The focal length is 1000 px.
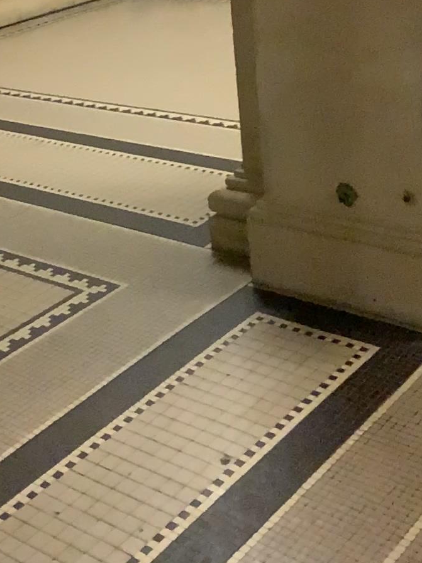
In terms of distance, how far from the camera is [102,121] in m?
4.55

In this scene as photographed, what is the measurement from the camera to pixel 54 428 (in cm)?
242

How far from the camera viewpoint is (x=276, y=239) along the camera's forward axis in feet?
9.36

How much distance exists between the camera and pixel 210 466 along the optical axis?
2.24m

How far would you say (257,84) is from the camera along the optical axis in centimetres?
278

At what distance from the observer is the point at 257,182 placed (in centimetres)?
290

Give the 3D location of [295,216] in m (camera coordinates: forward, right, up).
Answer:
(2.82, 0.24, 0.18)

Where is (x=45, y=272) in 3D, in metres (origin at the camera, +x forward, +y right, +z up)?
(3.21, -0.53, 0.03)

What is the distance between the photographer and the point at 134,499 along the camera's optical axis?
7.10 feet

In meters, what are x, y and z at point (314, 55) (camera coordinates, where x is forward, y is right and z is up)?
(2.61, 0.27, 0.59)

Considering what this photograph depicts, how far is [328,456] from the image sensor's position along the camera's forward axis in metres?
2.24

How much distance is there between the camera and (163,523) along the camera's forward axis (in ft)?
6.84
